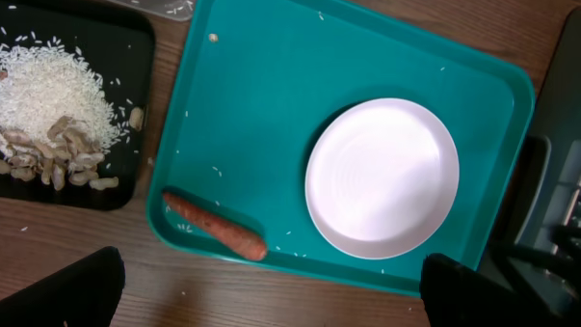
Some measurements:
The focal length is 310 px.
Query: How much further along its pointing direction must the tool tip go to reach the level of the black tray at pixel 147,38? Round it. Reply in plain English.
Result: Only counting the approach direction, the black tray at pixel 147,38 is forward of the fingertip plane by 26 cm.
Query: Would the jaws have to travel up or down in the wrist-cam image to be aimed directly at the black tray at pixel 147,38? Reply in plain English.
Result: As shown by the wrist cam, the gripper reaches the black tray at pixel 147,38 in aim by moving up.
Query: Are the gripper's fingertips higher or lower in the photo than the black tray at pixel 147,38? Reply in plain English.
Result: The gripper's fingertips are lower in the photo.
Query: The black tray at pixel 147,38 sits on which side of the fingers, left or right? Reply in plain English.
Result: Relative to the gripper, the black tray at pixel 147,38 is on the left.
